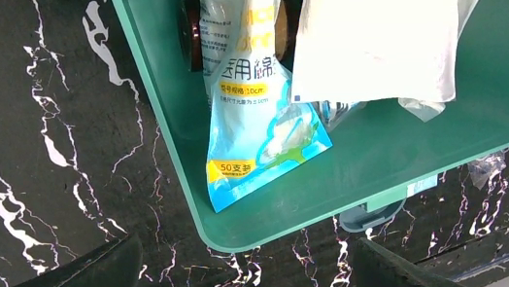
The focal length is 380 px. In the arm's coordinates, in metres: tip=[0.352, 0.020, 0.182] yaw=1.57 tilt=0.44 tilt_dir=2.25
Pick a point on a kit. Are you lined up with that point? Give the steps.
Kit: pixel (238, 233)
Going straight down, the gripper lands at: (171, 102)
Offset right in the picture ≈ 0.013 m
Offset up in the picture ≈ -0.037 m
Picture right, in the arm's axes = (cos(yaw), sin(yaw)) = (cos(1.57), sin(1.57)) = (0.001, 1.000)
Picture up, in the arm's axes = (-sin(yaw), cos(yaw)) = (-1.000, 0.001)
Move = offset right × picture right + offset up × picture up = 0.013 × (0.001, 1.000) + (-0.037) × (-1.000, 0.001) = (0.037, 0.013) m
Target = tip + move = (0.352, 0.020) + (0.037, 0.013) = (0.389, 0.033) m
Distance to move = √(0.037² + 0.013²) = 0.039 m
Lined up (within 0.02 m)? 0.039 ≥ 0.02, so no
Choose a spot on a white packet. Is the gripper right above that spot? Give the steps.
White packet: pixel (373, 17)
Going straight down, the gripper lands at: (171, 102)
Offset right in the picture ≈ 0.093 m
Offset up in the picture ≈ 0.066 m
Picture right, in the arm's axes = (cos(yaw), sin(yaw)) = (cos(1.57), sin(1.57)) = (0.001, 1.000)
Picture up, in the arm's axes = (-sin(yaw), cos(yaw)) = (-1.000, 0.001)
Move = offset right × picture right + offset up × picture up = 0.093 × (0.001, 1.000) + 0.066 × (-1.000, 0.001) = (-0.066, 0.093) m
Target = tip + move = (0.352, 0.020) + (-0.066, 0.093) = (0.286, 0.113) m
Distance to move = √((-0.066)² + 0.093²) = 0.114 m
Lined up (within 0.02 m)? 0.114 ≥ 0.02, so no
